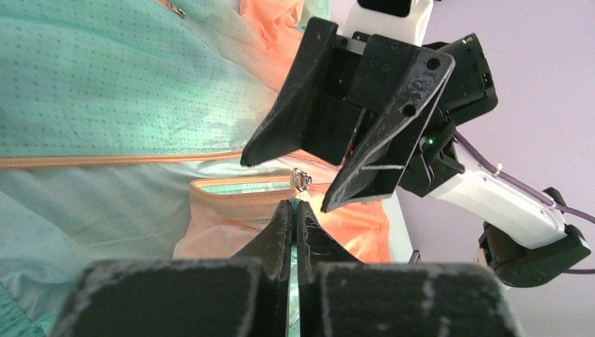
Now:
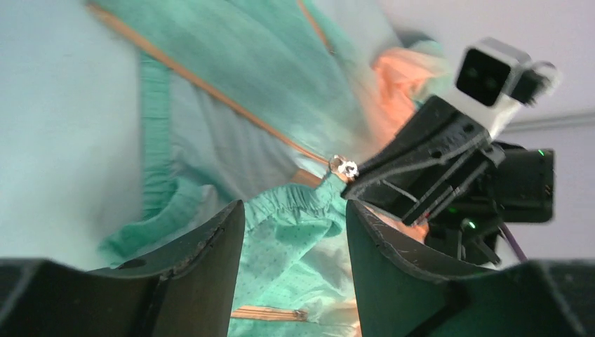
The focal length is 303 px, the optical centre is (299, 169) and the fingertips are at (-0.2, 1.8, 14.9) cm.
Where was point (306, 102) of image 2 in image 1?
[177, 98]
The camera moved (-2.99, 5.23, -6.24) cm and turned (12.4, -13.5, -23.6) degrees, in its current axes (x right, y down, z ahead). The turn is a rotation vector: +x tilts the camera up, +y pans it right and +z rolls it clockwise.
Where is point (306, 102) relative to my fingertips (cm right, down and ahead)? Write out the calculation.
In image 1: (177, 98)
Lens distortion: small
Corrected for the turn = (177, 98) rotated by (-12.4, 13.5, 23.6) degrees = (277, 140)
Parallax in y = 140 - 102 = 38 px
Pixels from centre = 140 - 169 = -29 px
Depth = (focal length · move down - pixels from centre · move ahead) / parallax = (303 · 5.23 - (-29) · (-6.24)) / 38 = (1584.69 - 180.96) / 38 = 1403.73 / 38 = 36.9 cm
Right of the camera = (x - centre x) · depth / focal length = (306 - 299) · 36.9 / 303 = 0.9 cm
Down from the camera = (y - centre y) · depth / focal length = (102 - 169) · 36.9 / 303 = -8.2 cm
From the fingertips = (right, down, depth) - fingertips = (0.9, -8.2, 36.9) - (-0.2, 1.8, 14.9) = (1.1, -10.0, 22.0) cm
If I closed now, would that point be between the fingertips? no
